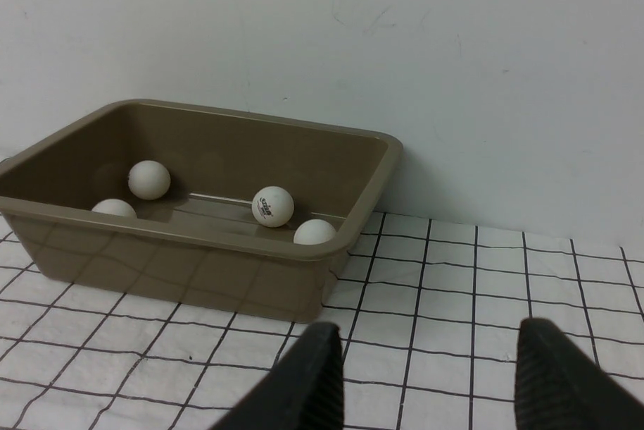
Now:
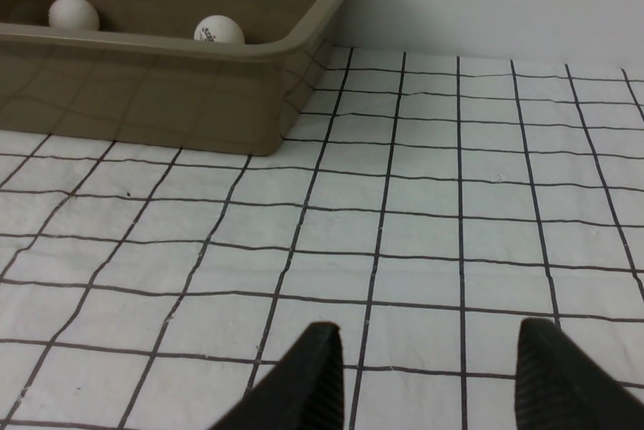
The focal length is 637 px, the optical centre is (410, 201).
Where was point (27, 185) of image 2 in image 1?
[106, 344]
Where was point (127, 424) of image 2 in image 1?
out of view
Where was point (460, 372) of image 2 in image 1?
out of view
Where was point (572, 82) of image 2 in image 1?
[576, 259]
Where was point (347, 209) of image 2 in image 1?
[374, 382]
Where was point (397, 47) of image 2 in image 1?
[424, 213]
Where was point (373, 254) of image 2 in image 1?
out of view
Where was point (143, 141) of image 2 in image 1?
[204, 304]
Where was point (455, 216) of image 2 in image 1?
[466, 395]
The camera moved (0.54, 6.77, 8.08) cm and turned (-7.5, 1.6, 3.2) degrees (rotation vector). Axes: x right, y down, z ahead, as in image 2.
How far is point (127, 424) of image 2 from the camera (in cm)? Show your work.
Match in image 1: out of view, so can't triangulate
Estimated depth ≈ 27.8 cm
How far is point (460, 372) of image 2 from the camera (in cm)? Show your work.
Match in image 1: out of view, so can't triangulate
Estimated depth ≈ 30.4 cm
